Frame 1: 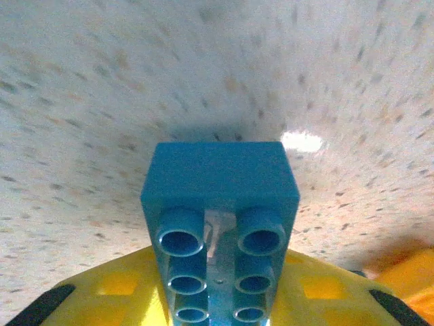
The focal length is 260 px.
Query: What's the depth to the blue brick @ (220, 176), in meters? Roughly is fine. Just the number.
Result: 0.06
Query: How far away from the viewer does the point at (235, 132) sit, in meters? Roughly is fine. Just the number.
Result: 0.08
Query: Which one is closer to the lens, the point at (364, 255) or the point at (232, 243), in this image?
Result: point at (232, 243)
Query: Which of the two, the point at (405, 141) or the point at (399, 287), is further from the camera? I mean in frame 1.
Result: point at (399, 287)
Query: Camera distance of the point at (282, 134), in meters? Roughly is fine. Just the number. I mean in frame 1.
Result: 0.08
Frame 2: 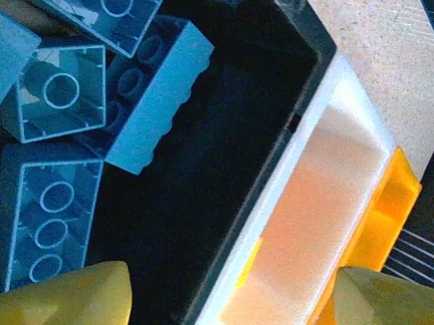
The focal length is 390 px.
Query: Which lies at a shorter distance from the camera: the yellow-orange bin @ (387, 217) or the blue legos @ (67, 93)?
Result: blue legos
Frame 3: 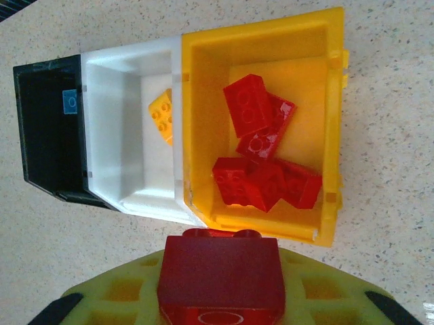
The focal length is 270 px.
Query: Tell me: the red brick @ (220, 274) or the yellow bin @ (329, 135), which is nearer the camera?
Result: red brick
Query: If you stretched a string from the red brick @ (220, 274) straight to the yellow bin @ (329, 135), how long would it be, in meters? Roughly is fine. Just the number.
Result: 0.14
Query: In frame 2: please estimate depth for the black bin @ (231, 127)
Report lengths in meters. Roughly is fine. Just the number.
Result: 0.16
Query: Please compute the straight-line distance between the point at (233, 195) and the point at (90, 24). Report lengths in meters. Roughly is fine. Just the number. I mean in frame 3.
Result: 0.31
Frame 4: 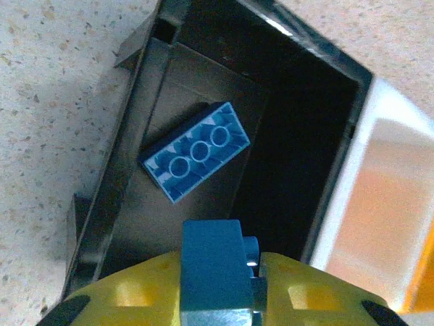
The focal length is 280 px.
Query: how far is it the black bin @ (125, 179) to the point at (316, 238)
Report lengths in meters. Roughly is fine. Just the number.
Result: 0.11
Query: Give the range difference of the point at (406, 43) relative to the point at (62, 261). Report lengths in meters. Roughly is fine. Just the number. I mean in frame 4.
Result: 0.12
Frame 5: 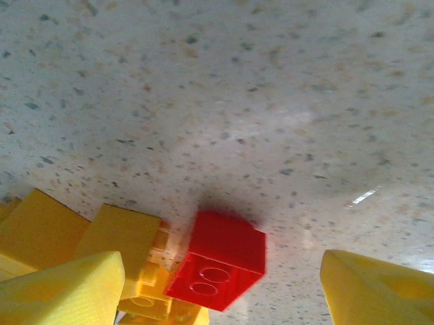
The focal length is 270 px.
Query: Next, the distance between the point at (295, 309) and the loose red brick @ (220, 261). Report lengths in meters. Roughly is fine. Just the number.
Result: 0.11
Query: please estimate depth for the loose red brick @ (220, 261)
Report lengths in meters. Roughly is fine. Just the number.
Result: 0.10
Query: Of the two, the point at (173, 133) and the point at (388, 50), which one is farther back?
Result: point at (173, 133)
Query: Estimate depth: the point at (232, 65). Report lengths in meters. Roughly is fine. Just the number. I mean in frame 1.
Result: 0.07
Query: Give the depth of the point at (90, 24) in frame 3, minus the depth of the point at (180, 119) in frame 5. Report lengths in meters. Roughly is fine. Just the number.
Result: 0.27
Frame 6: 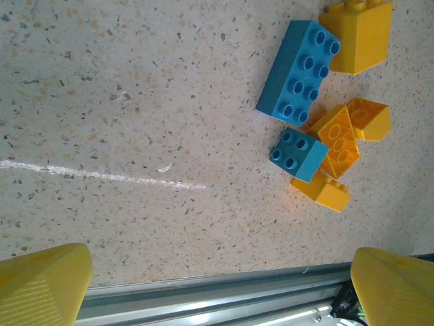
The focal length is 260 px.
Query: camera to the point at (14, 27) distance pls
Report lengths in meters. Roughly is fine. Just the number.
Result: 0.11
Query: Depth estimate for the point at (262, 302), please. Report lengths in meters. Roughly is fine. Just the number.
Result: 0.32
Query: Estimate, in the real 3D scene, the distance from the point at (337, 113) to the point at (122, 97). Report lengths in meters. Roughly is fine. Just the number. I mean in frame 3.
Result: 0.23
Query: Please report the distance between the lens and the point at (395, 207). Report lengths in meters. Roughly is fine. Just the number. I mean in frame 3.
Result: 0.23
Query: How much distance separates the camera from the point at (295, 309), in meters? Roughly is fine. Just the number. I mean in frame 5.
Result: 0.17
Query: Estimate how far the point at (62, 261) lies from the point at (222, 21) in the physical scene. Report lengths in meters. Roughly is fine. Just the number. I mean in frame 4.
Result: 0.16
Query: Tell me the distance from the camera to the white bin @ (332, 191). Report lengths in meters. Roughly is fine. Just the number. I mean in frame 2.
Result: 0.24
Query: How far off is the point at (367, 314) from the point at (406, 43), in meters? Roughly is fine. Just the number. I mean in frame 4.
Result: 0.32
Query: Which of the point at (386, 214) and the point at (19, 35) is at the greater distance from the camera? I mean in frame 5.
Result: point at (386, 214)
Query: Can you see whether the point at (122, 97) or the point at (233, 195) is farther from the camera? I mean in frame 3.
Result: point at (122, 97)
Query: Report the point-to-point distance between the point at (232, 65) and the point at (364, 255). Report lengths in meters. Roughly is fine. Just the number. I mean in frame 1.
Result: 0.11
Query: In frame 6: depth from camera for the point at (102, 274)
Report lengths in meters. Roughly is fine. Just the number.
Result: 0.19
